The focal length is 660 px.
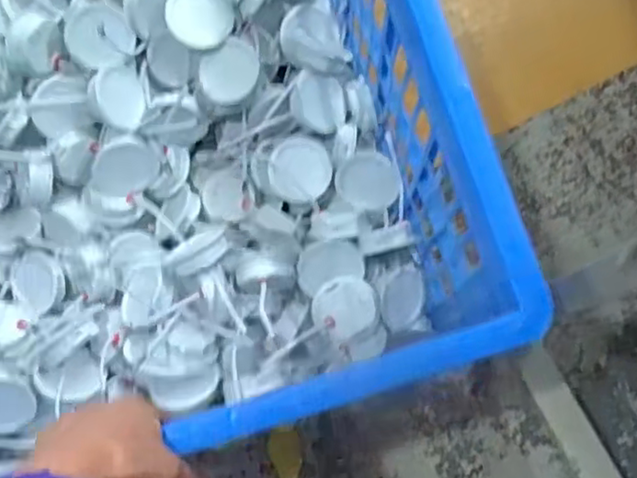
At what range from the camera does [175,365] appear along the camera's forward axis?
660mm

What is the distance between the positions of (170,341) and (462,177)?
343 mm

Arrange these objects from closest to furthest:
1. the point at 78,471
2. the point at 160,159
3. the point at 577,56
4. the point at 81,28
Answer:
the point at 78,471 < the point at 81,28 < the point at 160,159 < the point at 577,56

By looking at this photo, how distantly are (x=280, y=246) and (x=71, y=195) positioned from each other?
24.7cm

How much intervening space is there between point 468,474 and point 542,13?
2.171ft

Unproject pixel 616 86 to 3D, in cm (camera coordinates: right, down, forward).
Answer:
(41.7, -21.3, 92.7)

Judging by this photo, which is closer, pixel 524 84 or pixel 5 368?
pixel 5 368

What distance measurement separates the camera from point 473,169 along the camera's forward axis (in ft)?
1.571

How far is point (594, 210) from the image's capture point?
896 mm

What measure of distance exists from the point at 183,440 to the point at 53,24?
1.607 ft

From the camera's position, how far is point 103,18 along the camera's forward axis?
0.694 m

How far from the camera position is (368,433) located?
33.30 inches

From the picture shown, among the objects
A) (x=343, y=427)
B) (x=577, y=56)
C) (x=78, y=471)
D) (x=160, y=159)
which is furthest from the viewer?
(x=577, y=56)

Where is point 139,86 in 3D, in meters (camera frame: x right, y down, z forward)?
(-0.202, -0.171, 0.744)

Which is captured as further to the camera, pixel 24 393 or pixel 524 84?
pixel 524 84

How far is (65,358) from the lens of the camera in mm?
690

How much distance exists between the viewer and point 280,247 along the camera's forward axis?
740 mm

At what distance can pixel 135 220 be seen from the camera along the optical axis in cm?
77.1

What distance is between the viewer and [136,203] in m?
0.768

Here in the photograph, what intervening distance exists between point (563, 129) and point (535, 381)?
0.378 m

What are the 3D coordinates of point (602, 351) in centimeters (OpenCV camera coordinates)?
(36.8, 14.6, 85.6)

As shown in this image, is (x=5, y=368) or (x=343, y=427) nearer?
(x=5, y=368)

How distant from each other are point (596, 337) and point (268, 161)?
1.579 ft
